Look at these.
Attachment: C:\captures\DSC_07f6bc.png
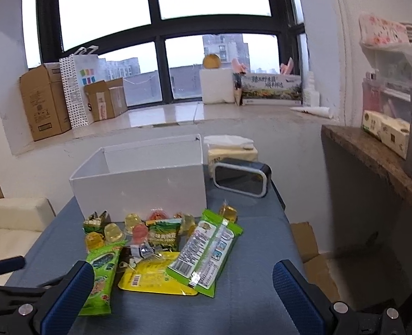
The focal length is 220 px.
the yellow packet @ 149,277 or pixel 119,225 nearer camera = yellow packet @ 149,277
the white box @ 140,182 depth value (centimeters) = 39.7
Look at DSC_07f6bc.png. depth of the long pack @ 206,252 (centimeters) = 30.8
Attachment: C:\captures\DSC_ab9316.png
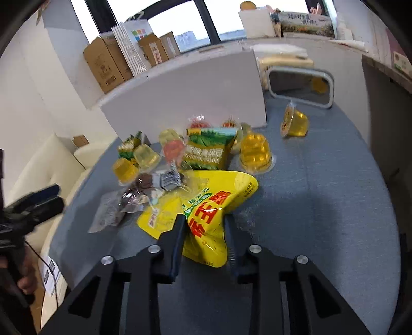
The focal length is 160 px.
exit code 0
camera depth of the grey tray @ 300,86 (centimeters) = 21.7
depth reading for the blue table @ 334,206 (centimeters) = 10.9
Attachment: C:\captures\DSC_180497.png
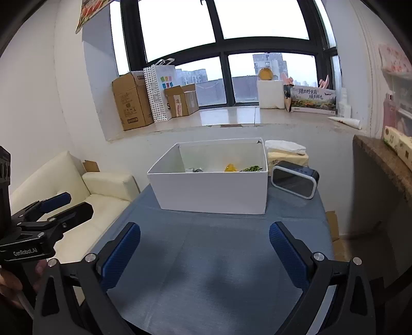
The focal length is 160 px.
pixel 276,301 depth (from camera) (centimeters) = 18.0
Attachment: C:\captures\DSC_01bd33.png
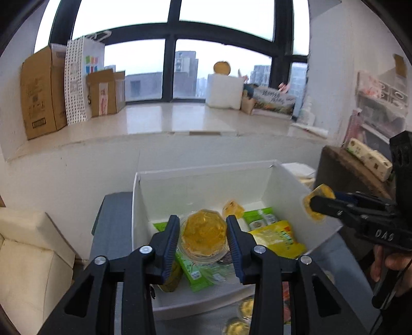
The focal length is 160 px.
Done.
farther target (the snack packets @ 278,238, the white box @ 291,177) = white box
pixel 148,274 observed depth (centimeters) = 6.6
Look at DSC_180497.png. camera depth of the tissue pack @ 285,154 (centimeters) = 42.4
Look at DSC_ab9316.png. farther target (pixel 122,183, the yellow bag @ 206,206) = pixel 122,183
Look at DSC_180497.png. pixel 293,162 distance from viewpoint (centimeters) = 41.9
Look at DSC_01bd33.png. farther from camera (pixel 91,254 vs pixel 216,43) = pixel 216,43
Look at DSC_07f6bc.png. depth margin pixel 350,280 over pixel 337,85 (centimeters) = 15.9
